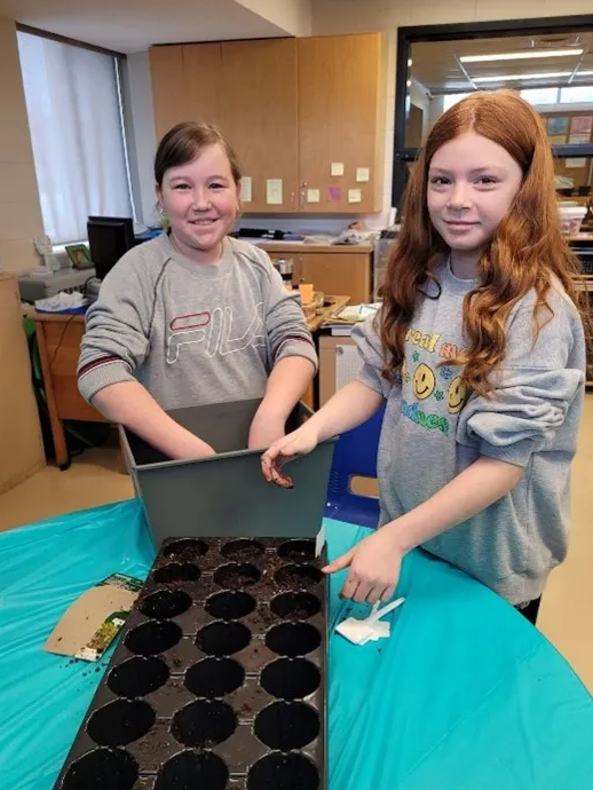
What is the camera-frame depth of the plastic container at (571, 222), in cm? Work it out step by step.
Opposite edges: (571, 204), (571, 235)
Actual size parallel to the image plane ≈ 19.6 cm
Size in the image = 235 - 204 = 31 px
Focal length ≈ 660 px
Depth = focal length · actual size / size in the image = 660 · 19.6 / 31 = 417.3 cm
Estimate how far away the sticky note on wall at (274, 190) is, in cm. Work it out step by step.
Opposite edges: (274, 178), (274, 205)
Actual size parallel to the image plane ≈ 19.1 cm
Size in the image = 205 - 178 = 27 px
Depth = focal length · actual size / size in the image = 660 · 19.1 / 27 = 466.9 cm
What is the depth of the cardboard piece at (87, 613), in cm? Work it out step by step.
Opposite edges: (122, 574), (70, 657)
Actual size parallel to the image plane ≈ 14.3 cm
Size in the image = √((122 - 70)² + (657 - 574)²) = 98 px
Depth = focal length · actual size / size in the image = 660 · 14.3 / 98 = 96.3 cm
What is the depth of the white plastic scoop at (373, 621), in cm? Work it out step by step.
Opposite edges: (335, 632), (404, 598)
Actual size parallel to the image plane ≈ 11.0 cm
Size in the image = √((404 - 335)² + (632 - 598)²) = 77 px
Depth = focal length · actual size / size in the image = 660 · 11.0 / 77 = 94.3 cm
